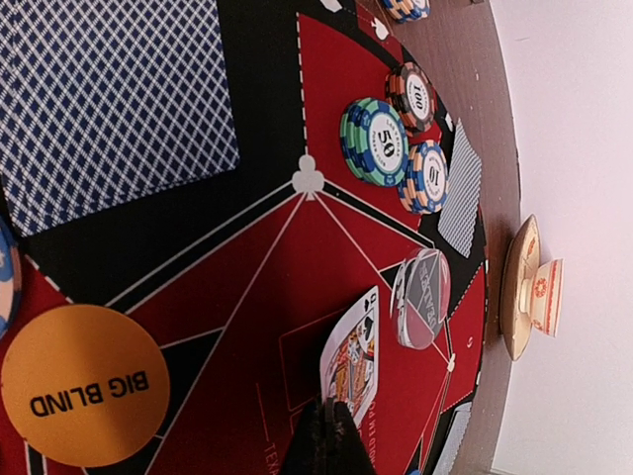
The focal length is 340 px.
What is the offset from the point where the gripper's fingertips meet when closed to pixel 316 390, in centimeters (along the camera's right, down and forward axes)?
(-0.4, 1.2, 4.1)

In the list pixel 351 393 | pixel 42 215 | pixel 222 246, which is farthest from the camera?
pixel 351 393

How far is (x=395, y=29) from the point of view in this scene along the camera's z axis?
177 mm

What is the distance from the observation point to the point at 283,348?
0.12 m

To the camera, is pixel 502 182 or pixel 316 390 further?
pixel 502 182

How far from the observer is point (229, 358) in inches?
4.05

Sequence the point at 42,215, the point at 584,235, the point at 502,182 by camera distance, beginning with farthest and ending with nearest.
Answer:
1. the point at 584,235
2. the point at 502,182
3. the point at 42,215

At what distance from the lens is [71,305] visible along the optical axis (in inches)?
2.57

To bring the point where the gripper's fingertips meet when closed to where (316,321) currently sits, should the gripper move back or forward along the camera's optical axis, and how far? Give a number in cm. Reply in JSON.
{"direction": "forward", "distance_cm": 4.0}

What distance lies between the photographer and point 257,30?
0.10 m

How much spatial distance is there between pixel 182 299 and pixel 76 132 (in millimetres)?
55

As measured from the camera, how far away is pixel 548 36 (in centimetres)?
35.8

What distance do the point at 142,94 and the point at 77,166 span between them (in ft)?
0.09

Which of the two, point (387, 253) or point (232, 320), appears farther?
point (387, 253)

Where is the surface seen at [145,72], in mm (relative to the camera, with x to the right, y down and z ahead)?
(-48, -45, 77)

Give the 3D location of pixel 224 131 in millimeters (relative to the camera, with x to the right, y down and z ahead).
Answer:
(-29, -31, 94)

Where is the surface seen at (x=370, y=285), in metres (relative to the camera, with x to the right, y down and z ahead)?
(0.023, 0.024, 0.157)

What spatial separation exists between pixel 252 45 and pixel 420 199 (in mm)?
109

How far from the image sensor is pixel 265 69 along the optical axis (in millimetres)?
109

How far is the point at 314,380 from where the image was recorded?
0.432ft

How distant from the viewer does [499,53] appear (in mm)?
390

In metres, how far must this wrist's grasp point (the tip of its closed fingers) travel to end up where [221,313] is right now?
0.04

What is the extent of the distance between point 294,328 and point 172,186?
0.07 metres

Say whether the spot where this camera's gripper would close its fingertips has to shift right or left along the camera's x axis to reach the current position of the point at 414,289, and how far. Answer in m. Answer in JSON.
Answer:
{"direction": "right", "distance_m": 0.049}

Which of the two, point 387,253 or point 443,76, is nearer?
point 387,253

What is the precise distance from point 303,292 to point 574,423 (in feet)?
2.15

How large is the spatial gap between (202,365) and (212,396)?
0.48 inches
